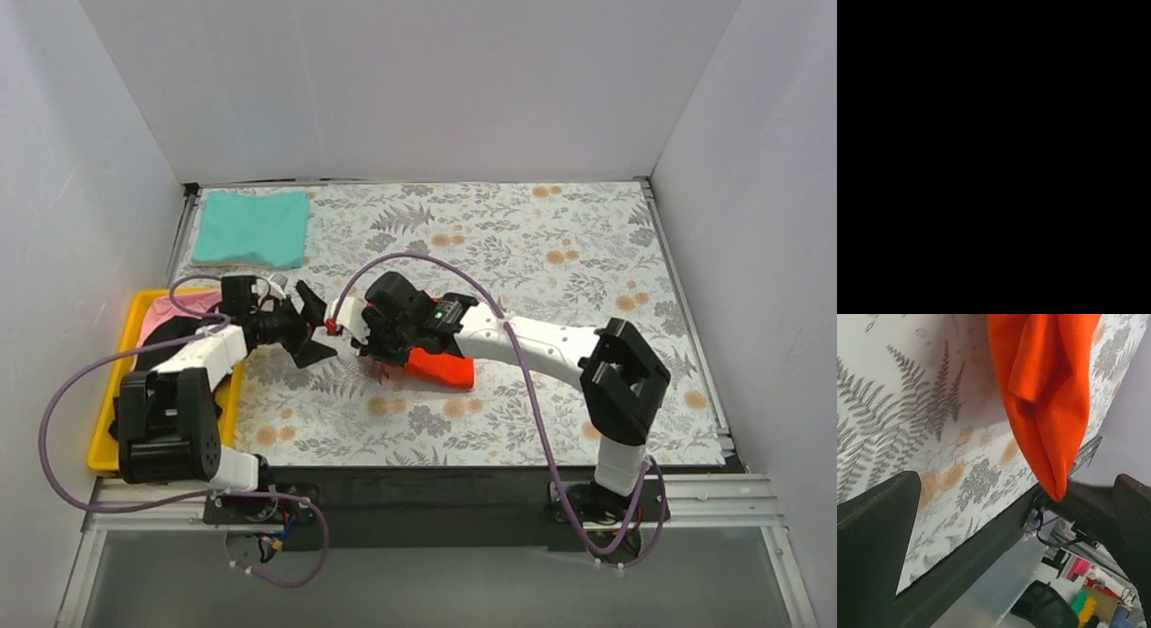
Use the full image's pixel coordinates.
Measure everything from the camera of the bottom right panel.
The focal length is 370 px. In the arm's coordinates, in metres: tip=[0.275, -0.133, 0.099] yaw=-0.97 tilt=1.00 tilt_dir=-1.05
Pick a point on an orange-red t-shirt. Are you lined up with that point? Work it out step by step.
Orange-red t-shirt: pixel (1052, 348)
Going straight down, the gripper lands at: (865, 393)
Offset right in the image ≈ 0.072 m
Offset up in the image ≈ 0.005 m
Image right, in the arm's axes = (cos(yaw), sin(yaw)) = (cos(-0.97), sin(-0.97)) = (0.565, -0.825)
Image up, in the arm's axes = (-sin(yaw), cos(yaw)) = (0.825, 0.565)
Move = offset right × image right + offset up × image up = 0.072 × (0.565, -0.825) + 0.005 × (0.825, 0.565) = (0.045, -0.057) m
Target = tip + move = (0.275, -0.133) + (0.045, -0.057) = (0.320, -0.190) m
Distance to move = √(0.045² + (-0.057)²) = 0.073 m
Lined up (within 0.02 m)? 0.073 ≥ 0.02, so no
